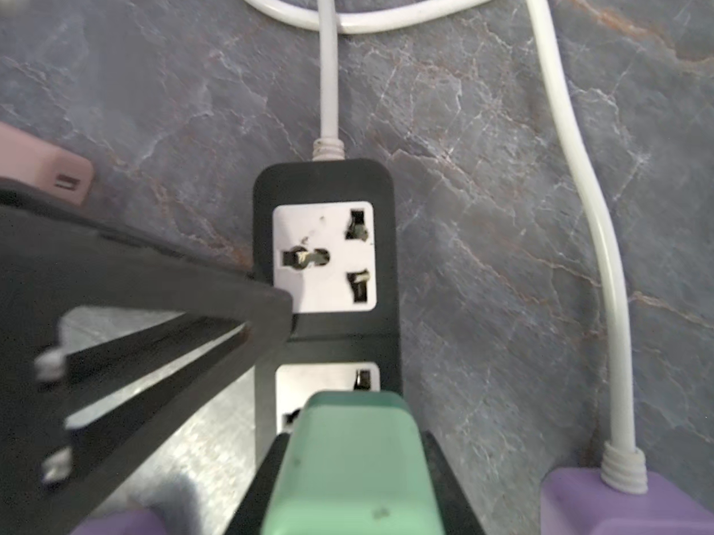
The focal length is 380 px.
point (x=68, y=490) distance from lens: 82 millimetres.
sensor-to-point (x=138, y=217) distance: 163 millimetres.
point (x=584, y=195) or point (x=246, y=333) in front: Point (x=246, y=333).
